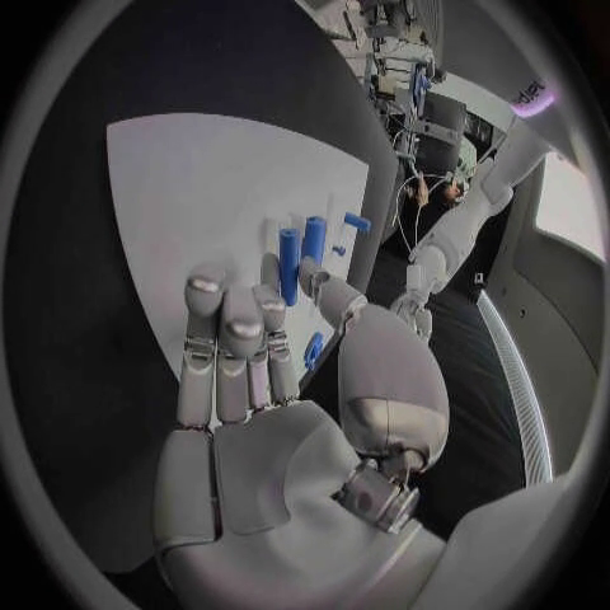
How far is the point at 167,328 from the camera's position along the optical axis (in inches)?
4.10

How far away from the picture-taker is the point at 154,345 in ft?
0.330

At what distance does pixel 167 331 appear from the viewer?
0.105 meters

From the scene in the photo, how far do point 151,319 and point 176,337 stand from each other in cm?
2.5

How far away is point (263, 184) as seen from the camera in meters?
0.132

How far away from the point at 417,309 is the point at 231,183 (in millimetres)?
454

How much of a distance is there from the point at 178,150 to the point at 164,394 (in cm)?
15.8

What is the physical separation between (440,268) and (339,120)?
0.342 meters

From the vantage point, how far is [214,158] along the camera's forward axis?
91mm

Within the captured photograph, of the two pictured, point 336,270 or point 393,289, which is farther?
point 393,289

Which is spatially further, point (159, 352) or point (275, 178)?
point (275, 178)

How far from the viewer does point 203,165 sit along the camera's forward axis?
0.087 metres

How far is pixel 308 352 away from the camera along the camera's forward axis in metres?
0.357

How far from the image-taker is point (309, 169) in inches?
6.66

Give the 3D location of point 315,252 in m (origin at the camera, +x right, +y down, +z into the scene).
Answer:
(0.016, -0.046, 0.184)

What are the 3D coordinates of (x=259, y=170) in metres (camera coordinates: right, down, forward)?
(-0.034, -0.089, 0.124)

